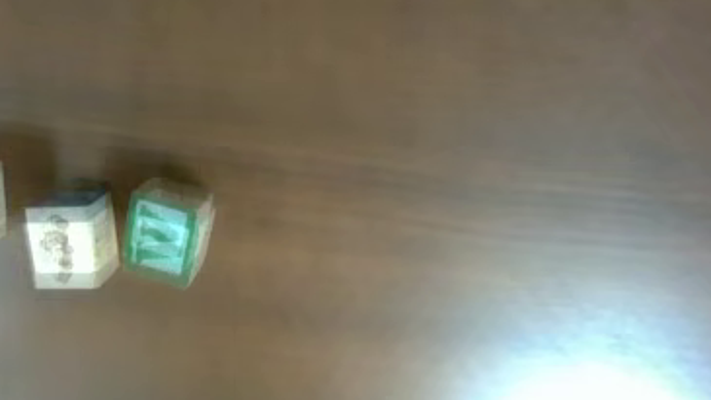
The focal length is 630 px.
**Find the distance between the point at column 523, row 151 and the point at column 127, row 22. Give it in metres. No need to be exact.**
0.18

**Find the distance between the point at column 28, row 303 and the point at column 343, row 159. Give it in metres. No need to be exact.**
0.18

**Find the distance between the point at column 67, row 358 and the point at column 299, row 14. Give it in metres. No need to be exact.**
0.21

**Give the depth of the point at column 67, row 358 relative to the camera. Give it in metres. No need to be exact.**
0.31

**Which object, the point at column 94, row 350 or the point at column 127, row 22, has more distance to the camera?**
point at column 94, row 350

